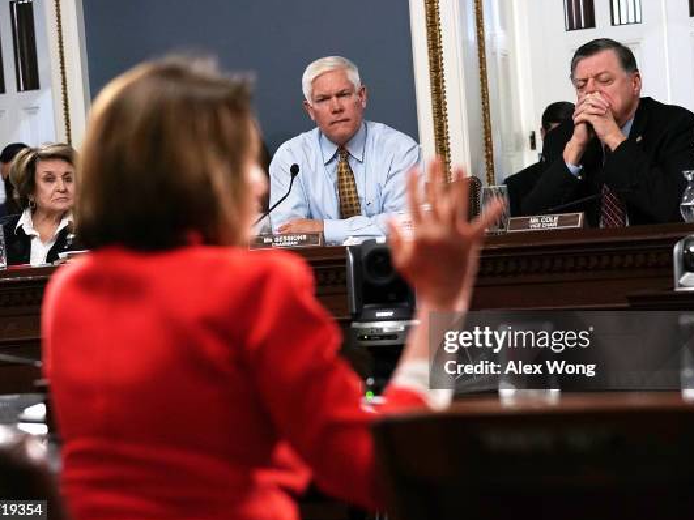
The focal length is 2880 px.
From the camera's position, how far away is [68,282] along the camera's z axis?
2980 millimetres

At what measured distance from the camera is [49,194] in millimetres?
9339

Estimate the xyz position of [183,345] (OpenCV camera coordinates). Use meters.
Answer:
(-0.16, 0.08, 2.76)

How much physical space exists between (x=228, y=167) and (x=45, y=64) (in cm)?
1426

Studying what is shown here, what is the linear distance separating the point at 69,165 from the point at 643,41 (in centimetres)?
465

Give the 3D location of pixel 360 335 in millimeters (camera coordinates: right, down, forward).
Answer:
(25, 143, 5465)

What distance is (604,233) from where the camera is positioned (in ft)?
23.9

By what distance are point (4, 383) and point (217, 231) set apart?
16.3ft

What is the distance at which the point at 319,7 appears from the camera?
40.0ft

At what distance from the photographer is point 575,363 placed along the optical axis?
5.41 m

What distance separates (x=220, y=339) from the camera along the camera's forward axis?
109 inches

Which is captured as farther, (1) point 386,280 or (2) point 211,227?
(1) point 386,280

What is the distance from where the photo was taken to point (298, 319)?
8.89ft

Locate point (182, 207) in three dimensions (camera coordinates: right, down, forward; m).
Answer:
(-0.16, -0.05, 2.84)

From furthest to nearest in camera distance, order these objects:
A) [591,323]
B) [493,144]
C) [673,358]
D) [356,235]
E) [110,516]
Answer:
[493,144] > [356,235] > [591,323] > [673,358] > [110,516]

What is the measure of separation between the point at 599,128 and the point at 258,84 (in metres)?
4.31

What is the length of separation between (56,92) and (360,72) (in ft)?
5.17

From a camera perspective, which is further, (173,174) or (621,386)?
(621,386)

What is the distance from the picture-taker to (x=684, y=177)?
786cm

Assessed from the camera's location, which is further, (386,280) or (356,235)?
(356,235)

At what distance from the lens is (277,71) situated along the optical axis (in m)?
12.3

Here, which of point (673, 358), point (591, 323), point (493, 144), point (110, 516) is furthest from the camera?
point (493, 144)

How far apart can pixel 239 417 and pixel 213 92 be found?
336 millimetres
